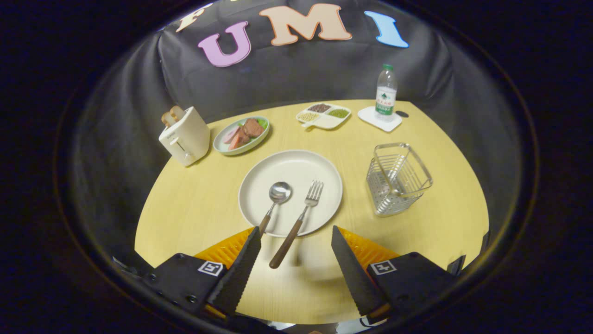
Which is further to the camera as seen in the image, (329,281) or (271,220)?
(271,220)

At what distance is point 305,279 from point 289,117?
0.57 m

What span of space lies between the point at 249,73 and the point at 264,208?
0.64 m

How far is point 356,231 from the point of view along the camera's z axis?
0.23m

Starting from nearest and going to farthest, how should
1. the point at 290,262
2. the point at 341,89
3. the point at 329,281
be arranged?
the point at 329,281
the point at 290,262
the point at 341,89

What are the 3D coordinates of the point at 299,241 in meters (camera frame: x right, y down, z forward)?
(0.000, 0.134, 0.235)

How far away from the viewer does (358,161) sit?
33.3 centimetres

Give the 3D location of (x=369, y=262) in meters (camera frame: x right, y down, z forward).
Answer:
(0.046, 0.068, 0.076)

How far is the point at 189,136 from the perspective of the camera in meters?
0.37

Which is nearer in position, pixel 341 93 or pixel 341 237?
pixel 341 237

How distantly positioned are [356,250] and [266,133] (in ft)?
1.46

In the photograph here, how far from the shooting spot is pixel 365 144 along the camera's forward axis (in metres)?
0.37

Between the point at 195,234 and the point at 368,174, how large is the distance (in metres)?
0.39

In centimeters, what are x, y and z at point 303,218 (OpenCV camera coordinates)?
(0.7, 9.2, 25.8)

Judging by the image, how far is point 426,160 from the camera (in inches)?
11.33

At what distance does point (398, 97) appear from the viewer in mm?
508

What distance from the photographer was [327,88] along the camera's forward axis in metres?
0.55

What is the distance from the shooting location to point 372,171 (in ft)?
0.79

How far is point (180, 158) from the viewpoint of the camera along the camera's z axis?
393 mm

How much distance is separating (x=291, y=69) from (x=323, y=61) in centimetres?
13.8

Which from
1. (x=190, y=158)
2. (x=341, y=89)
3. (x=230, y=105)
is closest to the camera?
(x=190, y=158)

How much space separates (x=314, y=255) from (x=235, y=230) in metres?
0.16

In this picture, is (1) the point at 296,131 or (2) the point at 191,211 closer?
(2) the point at 191,211
